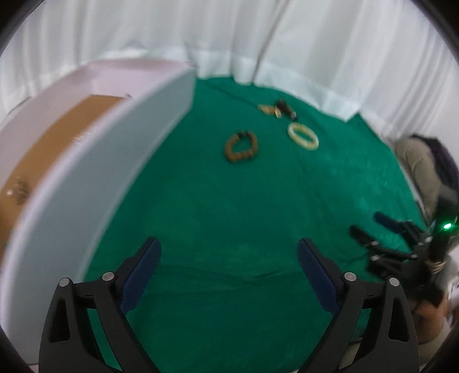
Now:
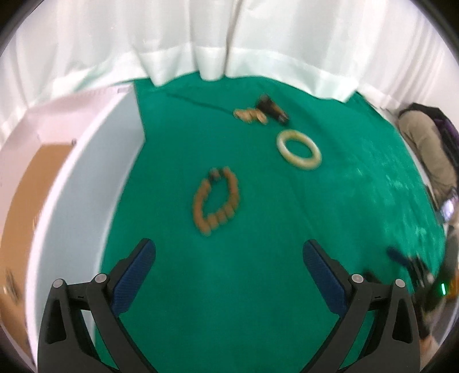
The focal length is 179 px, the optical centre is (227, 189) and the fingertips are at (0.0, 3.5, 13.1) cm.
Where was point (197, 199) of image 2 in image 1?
[229, 142]
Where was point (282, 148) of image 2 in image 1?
[291, 132]
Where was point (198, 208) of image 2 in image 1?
[229, 147]
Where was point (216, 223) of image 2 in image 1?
[241, 158]
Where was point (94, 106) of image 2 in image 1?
[160, 70]
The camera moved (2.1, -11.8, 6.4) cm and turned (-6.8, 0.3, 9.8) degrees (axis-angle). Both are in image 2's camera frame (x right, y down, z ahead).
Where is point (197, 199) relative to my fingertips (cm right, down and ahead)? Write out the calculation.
In image 1: (229, 142)
Lens distortion: small
Corrected for the turn = (229, 142) rotated by (6.8, -0.3, -9.8) degrees = (218, 119)
Parallax in y = 119 - 199 = -80 px
Pixels from centre = 119 - 189 = -70 px
Depth = (focal length * move down - pixels from centre * move ahead) / parallax = (179 * (-11.8) - (-70) * 6.4) / (-80) = (-2112.2 - (-448)) / (-80) = -1664.2 / (-80) = 20.8 cm
Right of the camera = (x - centre x) * depth / focal length = (197 - 227) * 20.8 / 179 = -3.5 cm
Down from the camera = (y - centre y) * depth / focal length = (199 - 189) * 20.8 / 179 = 1.2 cm
Offset = (right, down, depth) - fingertips = (-3.5, 1.2, 20.8) - (0.0, 3.5, 13.1) = (-3.5, -2.3, 7.7) cm
Between the fingers? no
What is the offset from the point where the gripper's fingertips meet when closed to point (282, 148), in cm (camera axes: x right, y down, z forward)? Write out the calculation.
In image 1: (291, 132)
Lens distortion: too large to triangulate
Depth ~ 26.5 cm
Right of the camera ~ 8.7 cm
Down from the camera ~ -6.4 cm
Offset = (right, down, depth) - fingertips = (8.7, -6.4, 26.5) - (0.0, 3.5, 13.1) = (8.7, -9.9, 13.4) cm
Between the fingers? no
